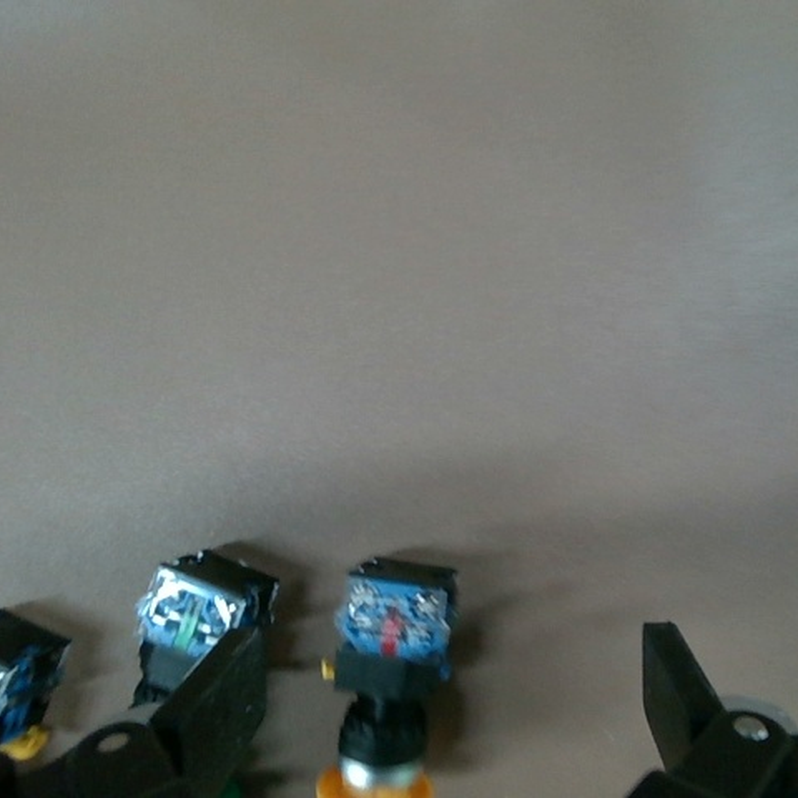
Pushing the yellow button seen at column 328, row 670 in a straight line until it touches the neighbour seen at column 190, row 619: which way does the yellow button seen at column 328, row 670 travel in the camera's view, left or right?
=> Left.
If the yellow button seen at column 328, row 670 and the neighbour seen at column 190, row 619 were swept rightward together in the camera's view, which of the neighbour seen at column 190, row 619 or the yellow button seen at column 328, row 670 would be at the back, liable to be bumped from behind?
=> The neighbour.
